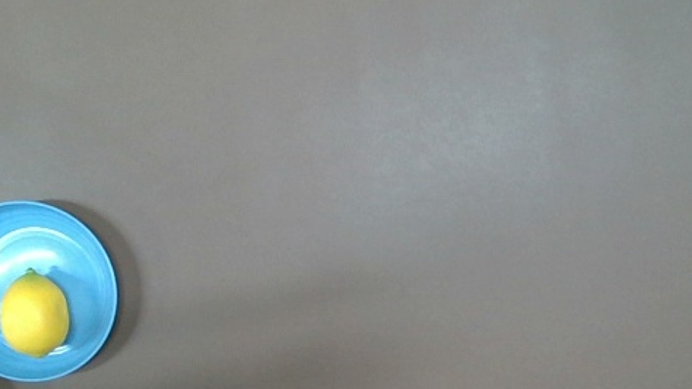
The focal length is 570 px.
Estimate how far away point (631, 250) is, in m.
0.62
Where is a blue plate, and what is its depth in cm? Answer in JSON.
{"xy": [12, 237], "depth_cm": 62.0}
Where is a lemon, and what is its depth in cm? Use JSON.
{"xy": [32, 310], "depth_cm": 57.3}
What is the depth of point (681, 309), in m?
0.62
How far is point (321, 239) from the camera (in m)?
0.62
